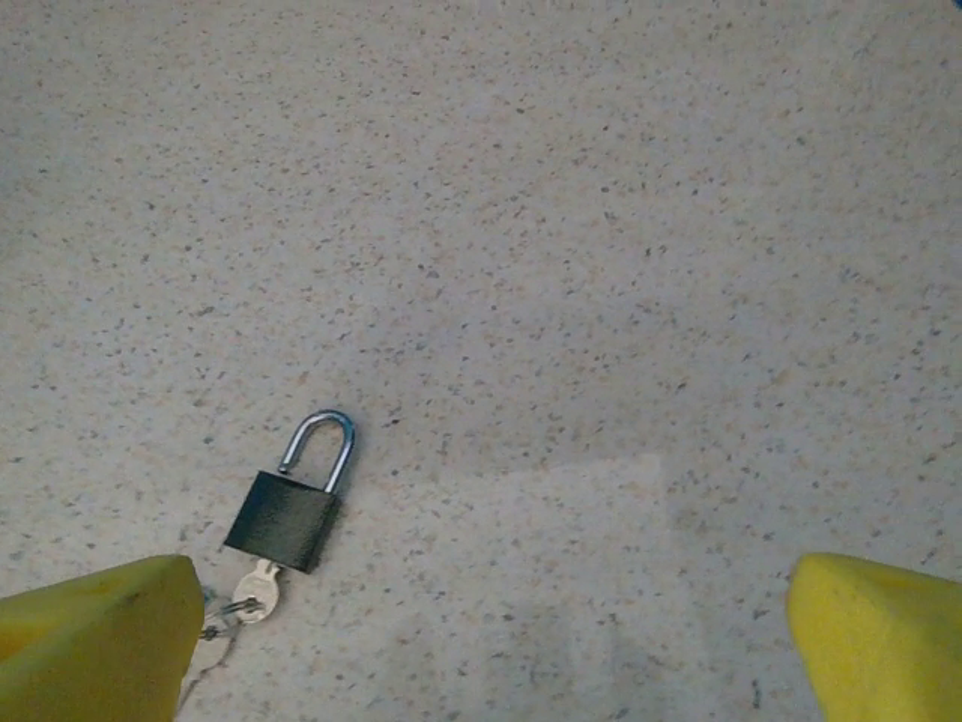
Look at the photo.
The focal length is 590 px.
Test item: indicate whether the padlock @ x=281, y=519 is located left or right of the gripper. Left.
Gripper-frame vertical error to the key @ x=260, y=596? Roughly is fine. Down: 9 centimetres.
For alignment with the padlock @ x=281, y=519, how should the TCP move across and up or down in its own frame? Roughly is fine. Left: 7 centimetres, down: 7 centimetres.
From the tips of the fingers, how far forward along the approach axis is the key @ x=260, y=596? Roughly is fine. 8 centimetres.
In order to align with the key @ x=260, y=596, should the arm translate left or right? Left.
